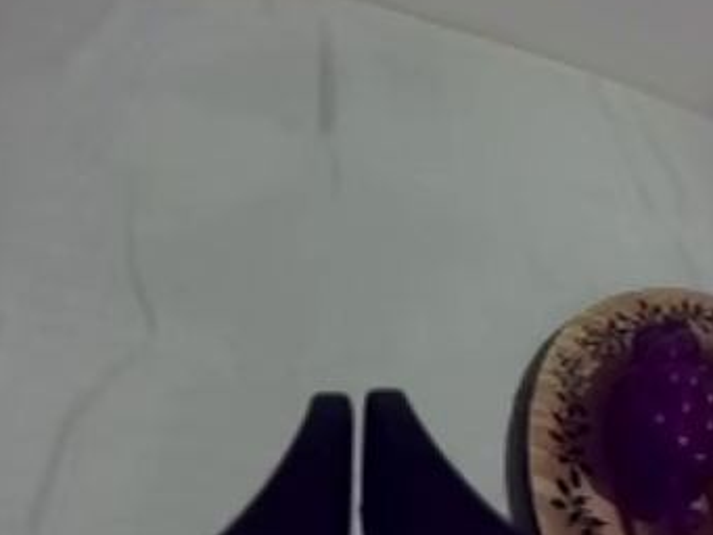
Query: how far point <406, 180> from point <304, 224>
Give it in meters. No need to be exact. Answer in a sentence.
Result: The actual distance between point <406, 180> and point <304, 224> is close to 0.09 m.
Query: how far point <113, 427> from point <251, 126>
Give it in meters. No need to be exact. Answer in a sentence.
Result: The actual distance between point <113, 427> and point <251, 126> is close to 0.23 m.
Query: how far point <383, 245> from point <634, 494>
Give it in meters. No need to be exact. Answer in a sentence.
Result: The actual distance between point <383, 245> and point <634, 494> is close to 0.19 m.
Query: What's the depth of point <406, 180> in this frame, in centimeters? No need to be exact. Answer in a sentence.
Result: In camera coordinates, point <406, 180> has a depth of 49 cm.
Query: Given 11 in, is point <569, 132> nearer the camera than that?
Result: No.
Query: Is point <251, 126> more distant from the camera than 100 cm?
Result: No.
